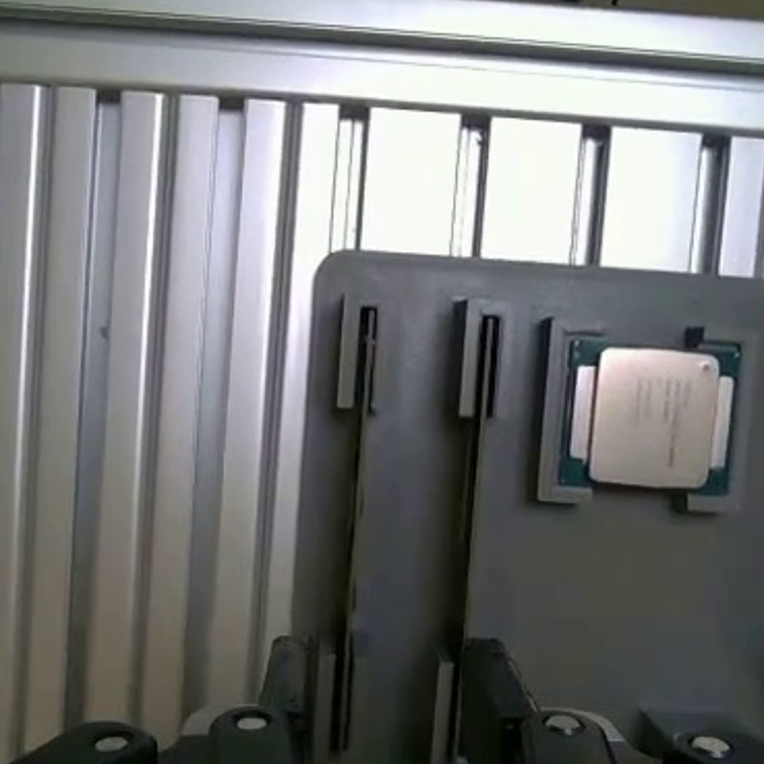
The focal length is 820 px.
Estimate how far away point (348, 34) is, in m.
0.264
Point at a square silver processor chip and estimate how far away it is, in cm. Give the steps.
Location: (657, 396)
Edges: (647, 484), (660, 350)
Size in the image = √((660 − 647)² + (484 − 350)²) = 135 px
Actual size ≈ 4.1 cm
Distance = focal length × actual size ÷ size in the image = 820 × 4.1 ÷ 135 = 24.9 cm
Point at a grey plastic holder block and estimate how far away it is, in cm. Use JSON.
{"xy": [628, 603], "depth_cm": 26.7}
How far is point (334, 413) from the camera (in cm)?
26.7
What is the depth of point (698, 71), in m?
0.268
